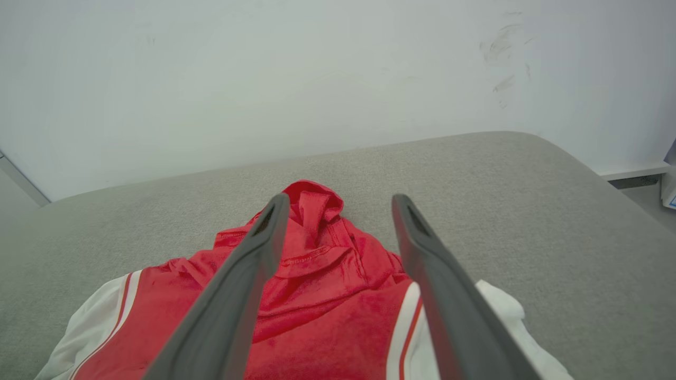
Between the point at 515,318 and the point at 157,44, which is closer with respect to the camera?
the point at 515,318

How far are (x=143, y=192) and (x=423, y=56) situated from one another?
649 mm

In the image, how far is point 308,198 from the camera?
0.291 meters

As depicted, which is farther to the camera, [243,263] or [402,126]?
[402,126]

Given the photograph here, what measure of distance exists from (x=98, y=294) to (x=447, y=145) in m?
0.532

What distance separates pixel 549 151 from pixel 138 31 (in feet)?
2.708

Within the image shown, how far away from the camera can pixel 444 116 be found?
0.632 meters

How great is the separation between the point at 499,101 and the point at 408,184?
43.1 centimetres

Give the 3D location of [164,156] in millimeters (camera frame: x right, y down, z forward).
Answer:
(-489, -96, 713)

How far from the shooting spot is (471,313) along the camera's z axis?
0.064 m

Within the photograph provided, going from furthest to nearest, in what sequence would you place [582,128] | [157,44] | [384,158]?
[582,128]
[157,44]
[384,158]

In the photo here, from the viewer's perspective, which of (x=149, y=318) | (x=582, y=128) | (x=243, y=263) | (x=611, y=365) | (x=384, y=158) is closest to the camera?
(x=243, y=263)

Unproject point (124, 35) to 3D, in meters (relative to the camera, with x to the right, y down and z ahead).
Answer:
(-0.468, -0.340, 0.534)

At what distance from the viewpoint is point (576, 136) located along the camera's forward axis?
2.143 feet

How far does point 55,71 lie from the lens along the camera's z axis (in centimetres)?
57.6

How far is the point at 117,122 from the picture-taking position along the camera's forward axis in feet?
2.148

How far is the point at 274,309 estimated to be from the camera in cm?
22.6

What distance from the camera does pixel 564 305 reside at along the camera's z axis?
206mm

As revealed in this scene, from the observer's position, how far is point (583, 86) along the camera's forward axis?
580 mm

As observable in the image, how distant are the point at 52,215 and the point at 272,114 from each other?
50.9 cm

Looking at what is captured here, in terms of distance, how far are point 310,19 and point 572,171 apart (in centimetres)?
53.0

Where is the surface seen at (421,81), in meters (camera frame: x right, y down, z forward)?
(0.191, -0.250, 0.586)
